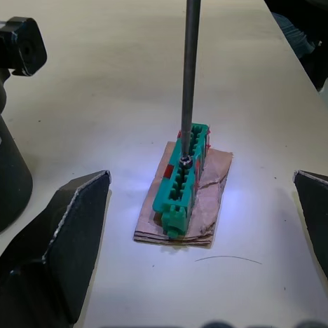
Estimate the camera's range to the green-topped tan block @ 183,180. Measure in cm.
9.7 centimeters
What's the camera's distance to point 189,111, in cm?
8.8 centimeters
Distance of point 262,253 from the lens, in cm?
9.0 centimeters
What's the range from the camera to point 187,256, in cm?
9.1 centimeters
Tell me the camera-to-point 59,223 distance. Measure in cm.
6.7 centimeters
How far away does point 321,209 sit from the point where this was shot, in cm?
7.9 centimeters
